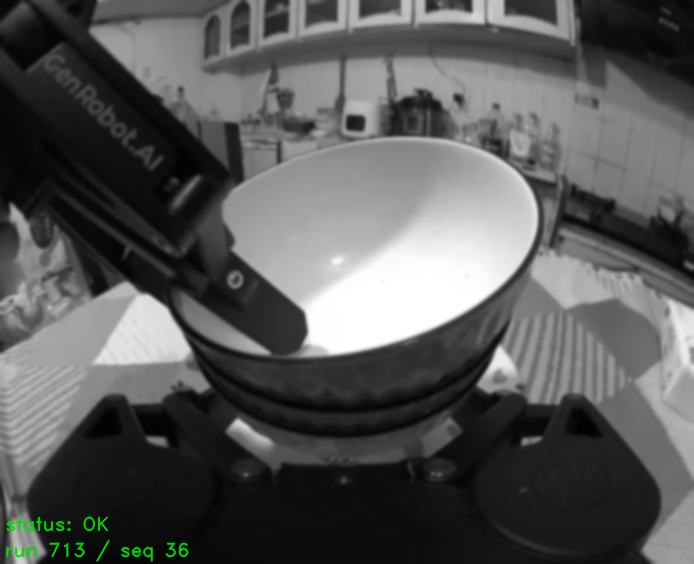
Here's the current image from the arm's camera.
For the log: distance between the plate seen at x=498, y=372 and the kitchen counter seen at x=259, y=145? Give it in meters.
It comes to 1.83 m.
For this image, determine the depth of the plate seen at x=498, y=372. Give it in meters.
It's 0.18 m away.
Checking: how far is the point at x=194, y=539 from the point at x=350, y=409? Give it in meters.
They're about 0.04 m apart.
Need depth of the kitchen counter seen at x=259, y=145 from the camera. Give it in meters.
1.65 m.
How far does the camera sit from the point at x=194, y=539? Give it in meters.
I'd estimate 0.04 m.
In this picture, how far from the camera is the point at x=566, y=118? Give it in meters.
That's 1.04 m.
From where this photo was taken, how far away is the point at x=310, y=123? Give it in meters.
It's about 1.70 m away.
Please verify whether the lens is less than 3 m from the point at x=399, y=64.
yes
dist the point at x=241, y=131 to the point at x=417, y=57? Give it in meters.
1.50 m or so.
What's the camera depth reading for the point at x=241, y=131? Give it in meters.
2.21 m.
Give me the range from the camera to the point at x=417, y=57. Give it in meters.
1.30 m, roughly.
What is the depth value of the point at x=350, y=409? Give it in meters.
That's 0.07 m.
